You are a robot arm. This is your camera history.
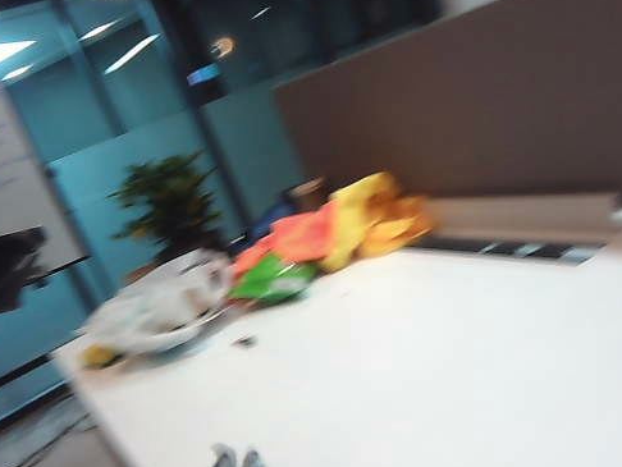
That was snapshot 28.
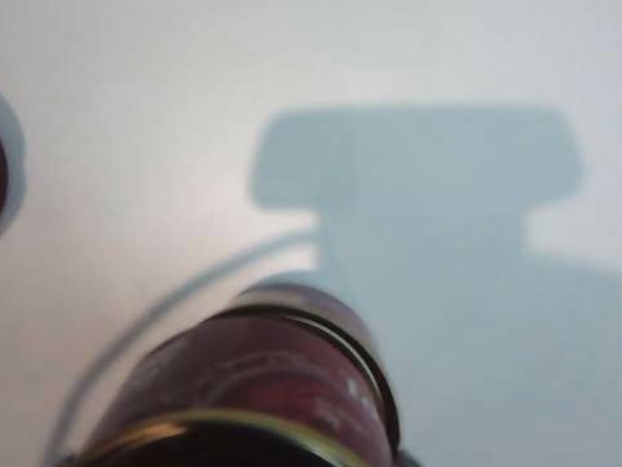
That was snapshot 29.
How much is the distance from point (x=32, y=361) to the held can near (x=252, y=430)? approx. 0.4 feet
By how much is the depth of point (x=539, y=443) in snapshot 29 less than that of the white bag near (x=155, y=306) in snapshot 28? 2.6 feet
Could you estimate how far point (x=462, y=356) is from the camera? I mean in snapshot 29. approx. 0.5 feet
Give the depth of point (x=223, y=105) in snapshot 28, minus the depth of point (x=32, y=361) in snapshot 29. 10.6 feet
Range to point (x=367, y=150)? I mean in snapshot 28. approx. 3.8 feet
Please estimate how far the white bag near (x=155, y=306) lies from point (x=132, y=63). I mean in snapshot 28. approx. 8.3 feet
